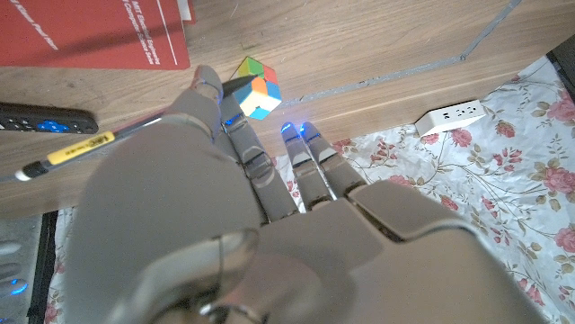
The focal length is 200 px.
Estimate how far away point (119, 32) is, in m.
0.164
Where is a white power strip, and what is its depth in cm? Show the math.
Pixel: (454, 119)
Edges: (447, 106), (452, 128)
Apparent size = sqrt((452 - 447)^2 + (128 - 106)^2) = 23 px
Actual size ≈ 5.9 cm
Depth = focal length * actual size / apparent size = 200 * 5.9 / 23 = 51.3 cm
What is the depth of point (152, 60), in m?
0.192
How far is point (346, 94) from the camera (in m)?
0.388
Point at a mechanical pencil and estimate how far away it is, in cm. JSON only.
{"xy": [77, 150], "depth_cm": 11.7}
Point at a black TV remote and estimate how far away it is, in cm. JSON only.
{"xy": [45, 119], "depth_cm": 26.0}
